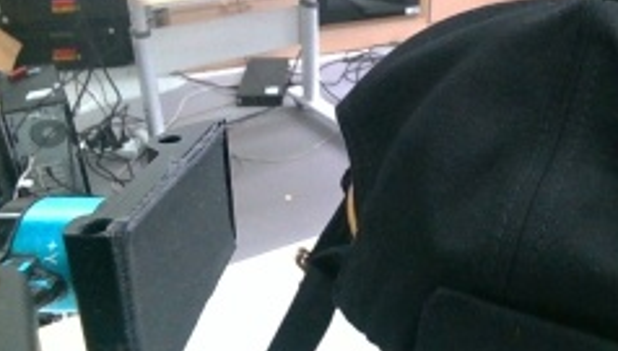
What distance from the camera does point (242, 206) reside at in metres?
1.679

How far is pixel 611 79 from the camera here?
0.528 feet

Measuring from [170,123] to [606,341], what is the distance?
2.130m

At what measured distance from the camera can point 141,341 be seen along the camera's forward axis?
7.5cm

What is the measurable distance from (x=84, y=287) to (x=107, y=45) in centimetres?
275.1

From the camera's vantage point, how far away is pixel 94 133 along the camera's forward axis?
6.472ft

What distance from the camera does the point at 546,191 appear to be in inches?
6.02

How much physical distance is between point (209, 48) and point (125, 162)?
45.3cm

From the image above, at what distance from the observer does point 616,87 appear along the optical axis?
15.9 centimetres

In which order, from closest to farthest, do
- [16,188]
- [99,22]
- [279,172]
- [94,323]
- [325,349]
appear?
[94,323] < [325,349] < [16,188] < [279,172] < [99,22]

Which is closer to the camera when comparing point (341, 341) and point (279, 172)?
point (341, 341)

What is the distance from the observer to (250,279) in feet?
1.515

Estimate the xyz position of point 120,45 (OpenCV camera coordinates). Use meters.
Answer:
(-0.841, -0.593, 2.631)

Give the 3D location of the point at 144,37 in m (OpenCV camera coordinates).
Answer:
(-0.475, -0.405, 1.688)

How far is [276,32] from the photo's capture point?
78.17 inches

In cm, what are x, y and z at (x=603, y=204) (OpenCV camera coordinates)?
(8.1, 0.8, 14.7)

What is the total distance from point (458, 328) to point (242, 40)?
6.116 feet

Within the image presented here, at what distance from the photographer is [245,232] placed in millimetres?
1575

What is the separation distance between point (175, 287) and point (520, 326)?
9.8cm

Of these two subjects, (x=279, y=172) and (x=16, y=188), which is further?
(x=279, y=172)

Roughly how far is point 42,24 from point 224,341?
98.87 inches

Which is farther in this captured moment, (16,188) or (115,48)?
(115,48)

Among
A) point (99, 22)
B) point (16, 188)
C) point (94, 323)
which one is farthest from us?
point (99, 22)
